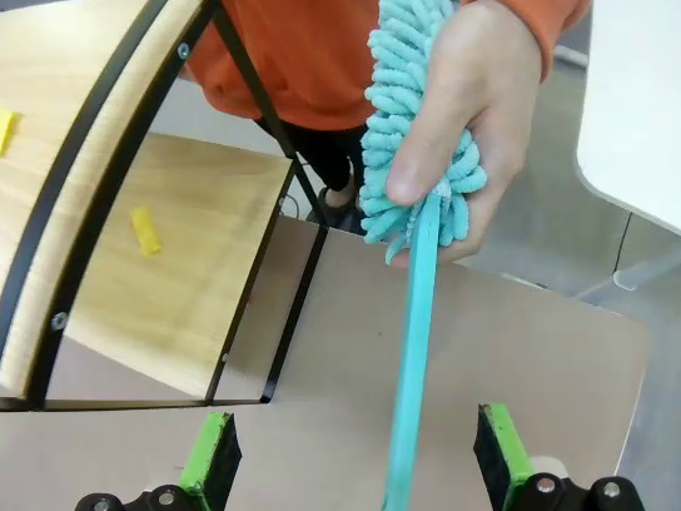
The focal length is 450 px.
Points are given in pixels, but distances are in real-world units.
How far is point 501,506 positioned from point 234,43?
243 mm

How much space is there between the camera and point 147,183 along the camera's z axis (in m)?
0.367

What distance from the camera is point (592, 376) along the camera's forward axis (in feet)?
1.389

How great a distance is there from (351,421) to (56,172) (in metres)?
0.384

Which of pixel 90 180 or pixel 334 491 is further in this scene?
pixel 334 491

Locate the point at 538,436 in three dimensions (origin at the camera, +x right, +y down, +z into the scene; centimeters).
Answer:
(21.0, 18.6, 41.4)

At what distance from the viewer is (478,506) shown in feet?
1.317

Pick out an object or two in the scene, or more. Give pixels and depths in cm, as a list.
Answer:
- teal duster [411,346]: 18.8 cm

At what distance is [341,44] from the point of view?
0.531 m

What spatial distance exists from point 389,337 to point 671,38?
2.231ft

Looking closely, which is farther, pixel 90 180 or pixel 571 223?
pixel 571 223

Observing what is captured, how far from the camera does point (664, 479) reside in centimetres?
103.4

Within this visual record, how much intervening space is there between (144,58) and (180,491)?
0.175 metres

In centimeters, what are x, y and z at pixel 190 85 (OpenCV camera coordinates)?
(-60.1, -69.7, 167.8)

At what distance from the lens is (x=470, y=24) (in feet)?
0.589

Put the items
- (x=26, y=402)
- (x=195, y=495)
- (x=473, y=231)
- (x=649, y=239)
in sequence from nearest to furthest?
(x=195, y=495), (x=26, y=402), (x=473, y=231), (x=649, y=239)

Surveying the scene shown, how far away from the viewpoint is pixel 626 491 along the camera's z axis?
0.079 metres

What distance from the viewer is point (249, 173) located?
0.355 m
